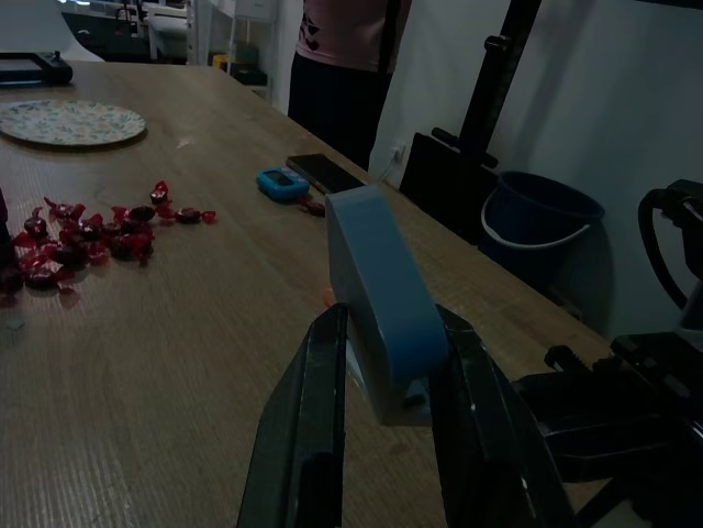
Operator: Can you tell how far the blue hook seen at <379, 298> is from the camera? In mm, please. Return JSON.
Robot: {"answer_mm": 82}
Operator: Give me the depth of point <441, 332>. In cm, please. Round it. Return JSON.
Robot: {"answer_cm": 8}
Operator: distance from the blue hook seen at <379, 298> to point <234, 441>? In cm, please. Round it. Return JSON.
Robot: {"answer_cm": 24}
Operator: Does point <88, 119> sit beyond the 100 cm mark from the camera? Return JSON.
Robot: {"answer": false}
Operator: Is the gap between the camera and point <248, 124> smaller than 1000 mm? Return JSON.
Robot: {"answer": true}
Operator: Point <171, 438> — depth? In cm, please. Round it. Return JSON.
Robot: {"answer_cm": 28}
